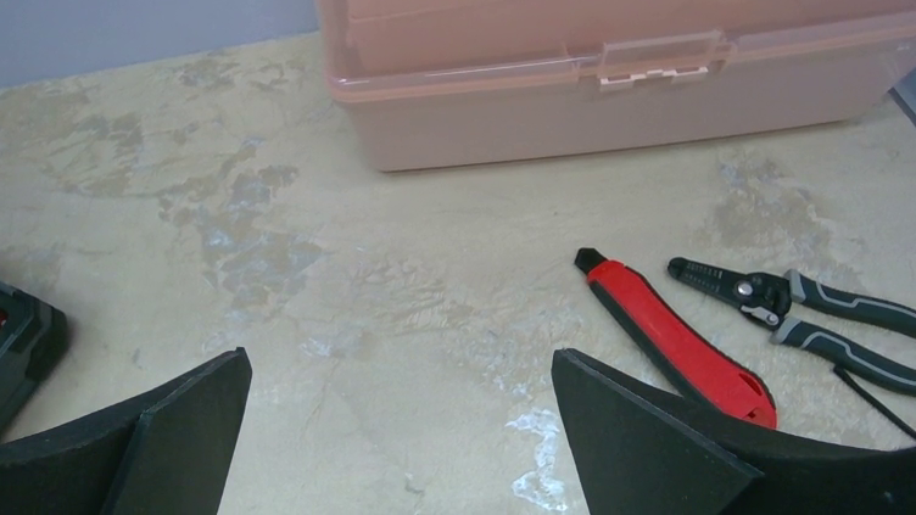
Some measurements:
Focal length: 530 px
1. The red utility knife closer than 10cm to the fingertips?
No
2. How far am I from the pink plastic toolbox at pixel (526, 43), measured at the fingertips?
26.0cm
